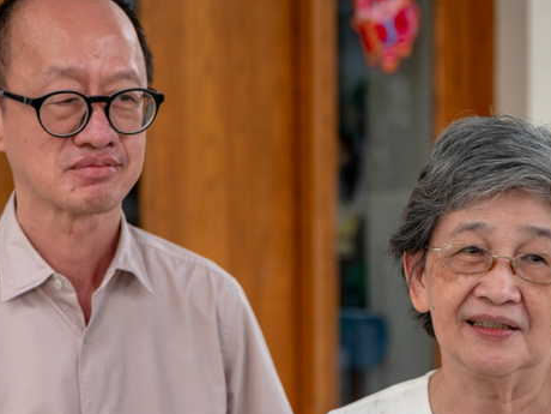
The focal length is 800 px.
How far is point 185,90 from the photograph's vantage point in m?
2.60

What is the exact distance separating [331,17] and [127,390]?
1748mm

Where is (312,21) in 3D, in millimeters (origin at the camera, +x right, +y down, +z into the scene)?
(126, -638, 2764)

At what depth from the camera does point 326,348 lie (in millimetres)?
2834

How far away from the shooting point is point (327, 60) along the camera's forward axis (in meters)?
2.81

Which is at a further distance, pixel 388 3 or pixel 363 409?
pixel 388 3

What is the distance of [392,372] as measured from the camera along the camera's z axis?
306cm

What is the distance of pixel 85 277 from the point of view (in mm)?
1491

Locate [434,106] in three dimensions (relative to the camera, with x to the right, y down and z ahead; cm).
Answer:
(61, -39, 309)

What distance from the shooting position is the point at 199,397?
1.50 meters

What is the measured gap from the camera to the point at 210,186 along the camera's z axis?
2661 millimetres

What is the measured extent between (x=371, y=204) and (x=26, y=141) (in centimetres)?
177

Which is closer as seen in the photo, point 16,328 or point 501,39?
point 16,328

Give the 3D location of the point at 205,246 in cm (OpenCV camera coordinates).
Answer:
(-23, 13, 267)

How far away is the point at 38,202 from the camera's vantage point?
4.71 feet

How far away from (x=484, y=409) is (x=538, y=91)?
188 centimetres

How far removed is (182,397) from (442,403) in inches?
18.9

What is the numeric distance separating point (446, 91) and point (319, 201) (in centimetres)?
72

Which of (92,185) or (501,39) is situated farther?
(501,39)

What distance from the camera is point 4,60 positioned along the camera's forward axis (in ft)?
4.67

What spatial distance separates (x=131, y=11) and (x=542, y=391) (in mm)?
1012
